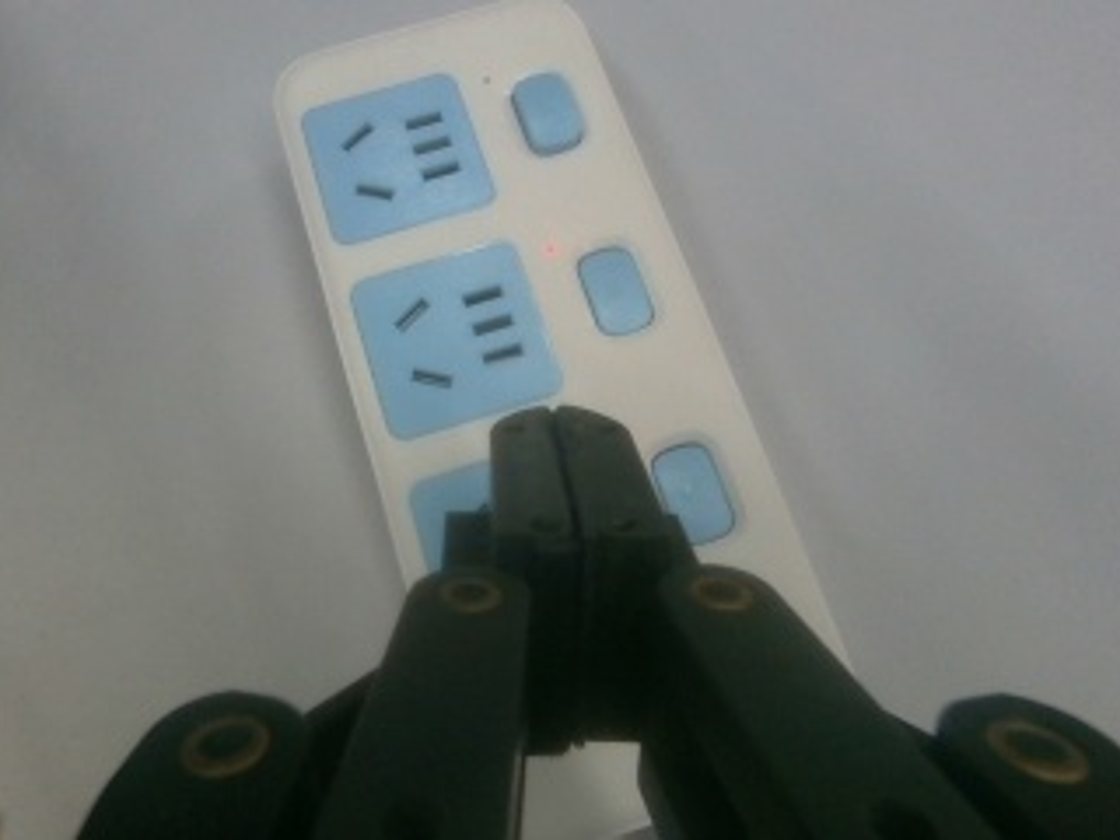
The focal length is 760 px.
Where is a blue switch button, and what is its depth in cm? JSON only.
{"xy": [544, 103], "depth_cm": 16.1}
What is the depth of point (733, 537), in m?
0.138
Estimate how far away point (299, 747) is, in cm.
5.8
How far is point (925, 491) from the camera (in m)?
0.169
